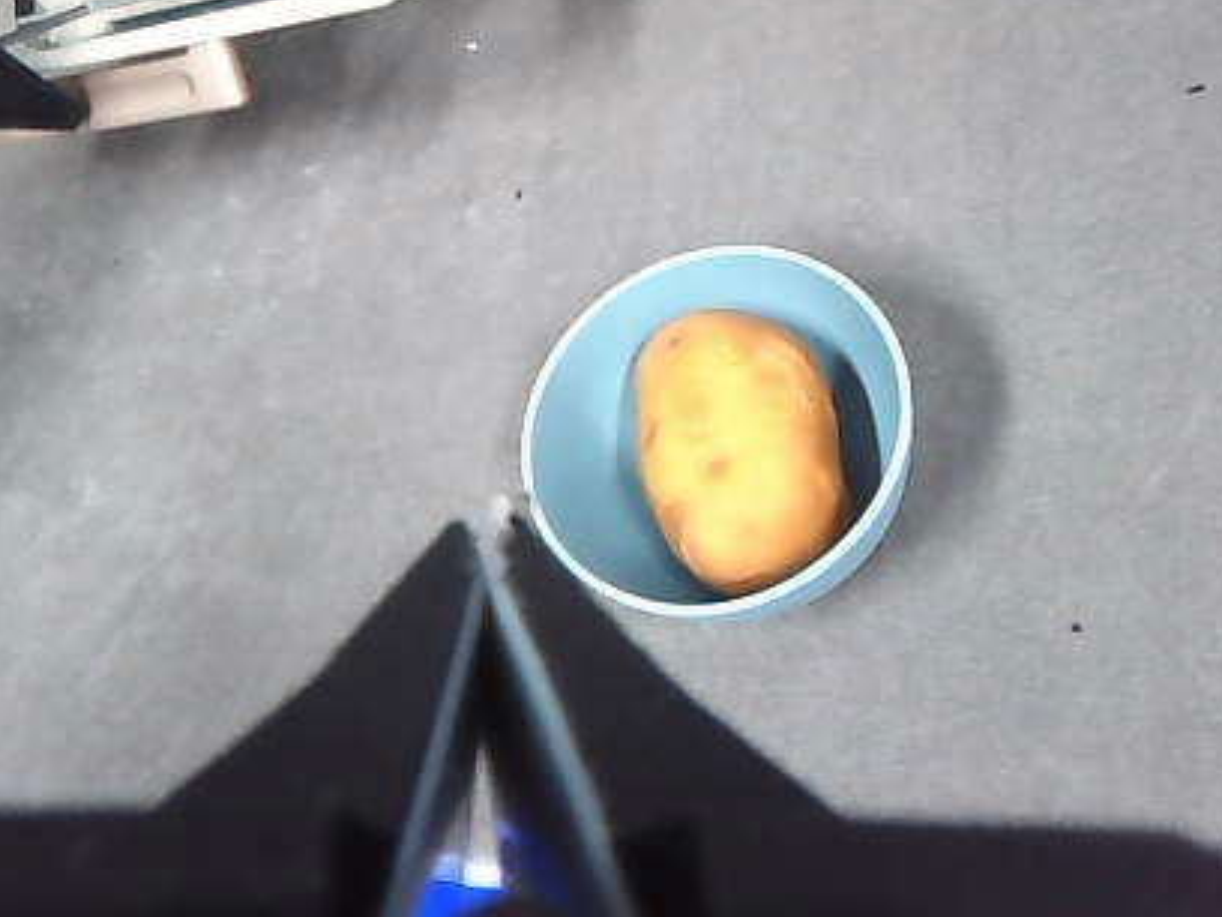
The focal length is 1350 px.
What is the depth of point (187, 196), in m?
0.650
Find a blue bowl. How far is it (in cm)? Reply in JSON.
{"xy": [597, 525], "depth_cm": 43.0}
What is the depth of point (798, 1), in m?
0.540
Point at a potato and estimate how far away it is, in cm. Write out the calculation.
Pixel: (744, 474)
Endpoints: (722, 312), (757, 585)
Size in pixels = sqrt((757 - 722)**2 + (585 - 312)**2) = 275 px
Real size ~ 8.3 cm
Distance from the camera = focal length * real size / size in pixels = 1350 * 8.3 / 275 = 40.7 cm
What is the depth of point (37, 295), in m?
0.665
